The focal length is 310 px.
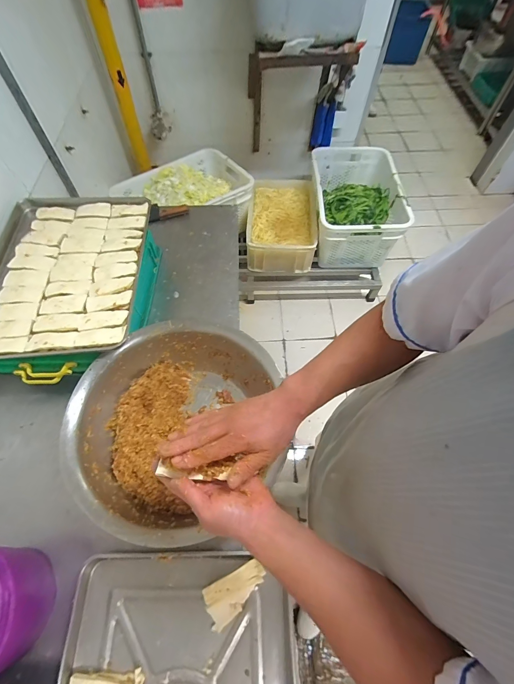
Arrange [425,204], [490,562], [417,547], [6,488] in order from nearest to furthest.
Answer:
[490,562] → [417,547] → [6,488] → [425,204]

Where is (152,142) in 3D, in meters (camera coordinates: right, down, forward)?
(-0.608, -1.147, 1.777)

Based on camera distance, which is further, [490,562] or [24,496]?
[24,496]

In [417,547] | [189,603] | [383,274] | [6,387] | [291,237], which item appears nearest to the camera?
[417,547]

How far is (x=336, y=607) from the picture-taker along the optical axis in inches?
13.01

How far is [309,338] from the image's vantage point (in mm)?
1737

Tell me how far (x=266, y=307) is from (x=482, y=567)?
1.706m

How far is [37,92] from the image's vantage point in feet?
4.034

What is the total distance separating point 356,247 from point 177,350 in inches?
46.77

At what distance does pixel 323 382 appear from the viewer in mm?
434

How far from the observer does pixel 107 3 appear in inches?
50.52

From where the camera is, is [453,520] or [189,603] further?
[189,603]

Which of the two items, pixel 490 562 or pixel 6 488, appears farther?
pixel 6 488

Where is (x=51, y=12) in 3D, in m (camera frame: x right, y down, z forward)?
(-0.813, -1.297, 1.220)

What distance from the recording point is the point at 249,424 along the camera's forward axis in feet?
1.369

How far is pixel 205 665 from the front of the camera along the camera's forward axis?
53.6cm

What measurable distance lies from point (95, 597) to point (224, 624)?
25.4 cm

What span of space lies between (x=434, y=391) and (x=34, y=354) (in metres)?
0.784

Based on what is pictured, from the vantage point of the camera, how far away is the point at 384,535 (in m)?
0.350

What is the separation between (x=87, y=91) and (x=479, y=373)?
1922 millimetres

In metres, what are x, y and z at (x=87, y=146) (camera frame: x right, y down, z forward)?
(-0.812, -0.928, 1.457)

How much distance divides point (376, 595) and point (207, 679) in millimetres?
435

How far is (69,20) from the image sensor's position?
1.307 metres
